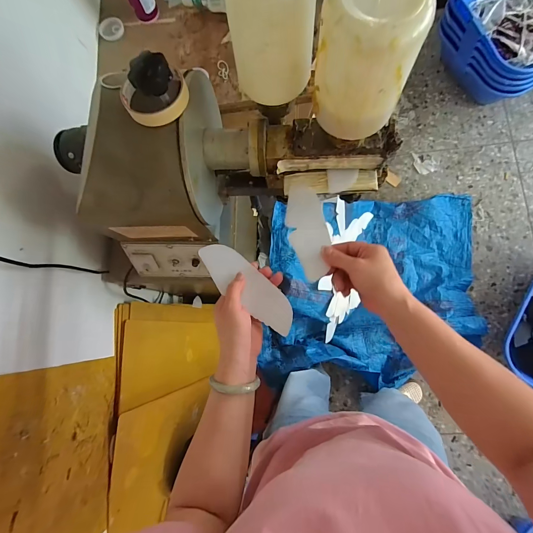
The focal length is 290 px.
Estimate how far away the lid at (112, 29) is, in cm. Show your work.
Endpoints: (98, 29), (124, 29)
True size ≈ 7.4 cm
Size in pixels = 124 − 98 = 26 px
Distance = focal length × true size / size in pixels = 290 × 7.4 / 26 = 82.5 cm
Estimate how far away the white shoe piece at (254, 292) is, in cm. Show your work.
Endpoints: (201, 248), (291, 328)
True size ≈ 17.5 cm
Size in pixels = √((291 − 201)² + (328 − 248)²) = 120 px
Distance = focal length × true size / size in pixels = 290 × 17.5 / 120 = 42.3 cm
